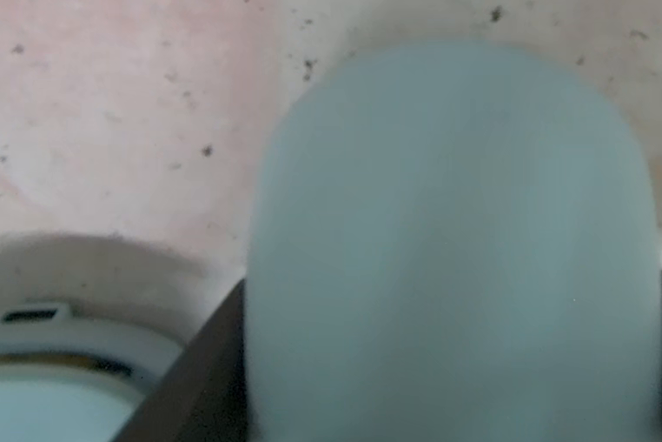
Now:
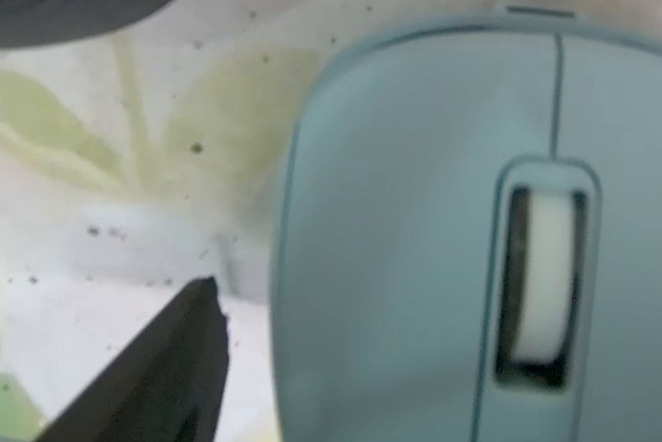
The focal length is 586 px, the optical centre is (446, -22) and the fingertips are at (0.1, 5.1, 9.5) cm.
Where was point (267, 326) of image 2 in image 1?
out of view
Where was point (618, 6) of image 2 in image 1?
[106, 292]
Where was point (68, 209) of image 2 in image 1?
out of view
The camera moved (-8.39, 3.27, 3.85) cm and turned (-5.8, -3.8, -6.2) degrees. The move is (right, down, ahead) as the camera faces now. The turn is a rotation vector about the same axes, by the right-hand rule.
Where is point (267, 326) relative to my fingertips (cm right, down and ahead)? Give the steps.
Match in image 1: out of view, so can't triangulate
Depth ≈ 10.7 cm
Right of the camera ≈ -3.3 cm
Down from the camera ≈ 5.9 cm
From the fingertips = (right, down, depth) - fingertips = (-3.3, 5.9, 10.7) - (0.1, 5.1, 9.5) = (-3.4, 0.8, 1.2) cm
Would closing now pinch that exact spot? maybe
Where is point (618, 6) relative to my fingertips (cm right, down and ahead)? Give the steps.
Match in image 1: (106, 292)
Lens distortion: small
Corrected for the turn = (106, 292) rotated by (5.8, 3.8, 6.2) degrees = (143, 177)
Shift in x = 143 - 618 = -475 px
Pixels from centre = 143 - 446 = -303 px
Depth = (focal length * move right - pixels from centre * move ahead) / shift = (586 * (-8.39) - (-303) * 3.85) / (-475) = (-4916.54 - (-1166.55)) / (-475) = -3749.99 / (-475) = 7.9 cm
Right of the camera = (x - centre x) * depth / focal length = (618 - 446) * 7.9 / 586 = 2.3 cm
Down from the camera = (y - centre y) * depth / focal length = (6 - (-22)) * 7.9 / 586 = 0.4 cm
From the fingertips = (right, down, depth) - fingertips = (2.3, 0.4, 7.9) - (0.1, 5.1, 9.5) = (2.2, -4.7, -1.6) cm
Would closing now pinch that exact spot? no
